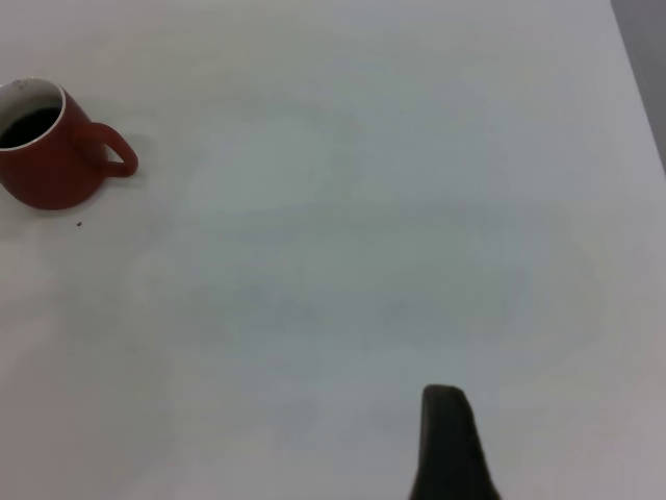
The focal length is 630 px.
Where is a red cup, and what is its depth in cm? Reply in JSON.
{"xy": [54, 171], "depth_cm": 53.4}
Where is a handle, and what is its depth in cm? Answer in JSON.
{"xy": [98, 132], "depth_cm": 53.2}
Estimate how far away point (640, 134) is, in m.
0.589
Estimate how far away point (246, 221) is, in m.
0.563
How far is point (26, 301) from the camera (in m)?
0.533
